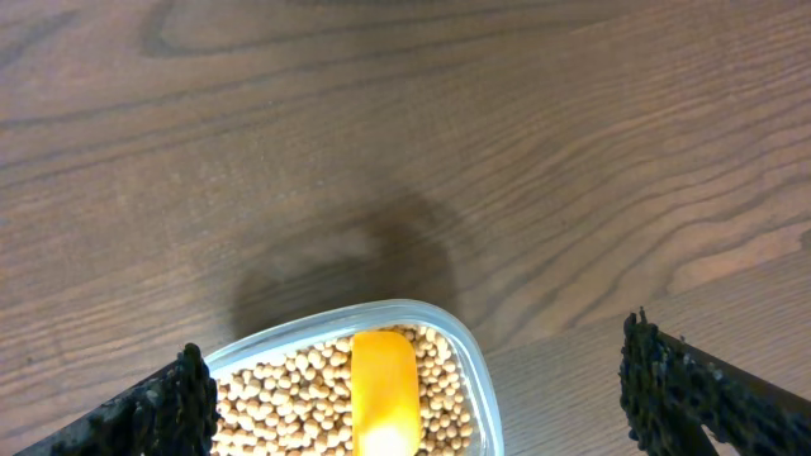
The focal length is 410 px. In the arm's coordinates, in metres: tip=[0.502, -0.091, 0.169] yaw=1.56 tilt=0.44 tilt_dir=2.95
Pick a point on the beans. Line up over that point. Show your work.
Beans: pixel (292, 393)
Spot straight below the gripper: (383, 296)
Offset right in the picture ~ -0.046 m
Offset up in the picture ~ -0.051 m
Picture right, in the arm's axes = (cos(yaw), sin(yaw)) = (cos(1.56), sin(1.56)) = (0.011, 1.000)
Picture up, in the arm's axes = (-sin(yaw), cos(yaw)) = (-1.000, 0.011)
Move = offset right * picture right + offset up * picture up = -0.046 * (0.011, 1.000) + (-0.051) * (-1.000, 0.011) = (0.050, -0.047) m
Goal = tip + move = (0.502, -0.091) + (0.050, -0.047) = (0.552, -0.138) m
Length of the move = sqrt(0.050**2 + (-0.047)**2) = 0.069 m
Lined up already (within 0.02 m)? 0.069 >= 0.02, so no
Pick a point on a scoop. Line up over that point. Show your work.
Scoop: pixel (384, 388)
Spot straight below the gripper: (383, 296)
Offset right in the picture ~ 0.000 m
Offset up in the picture ~ -0.037 m
Picture right, in the arm's axes = (cos(yaw), sin(yaw)) = (cos(1.56), sin(1.56)) = (0.011, 1.000)
Picture up, in the arm's axes = (-sin(yaw), cos(yaw)) = (-1.000, 0.011)
Move = offset right * picture right + offset up * picture up = 0.000 * (0.011, 1.000) + (-0.037) * (-1.000, 0.011) = (0.037, 0.000) m
Goal = tip + move = (0.502, -0.091) + (0.037, 0.000) = (0.539, -0.091) m
Length of the move = sqrt(0.037**2 + 0.000**2) = 0.037 m
Lined up already (within 0.02 m)? 0.037 >= 0.02, so no
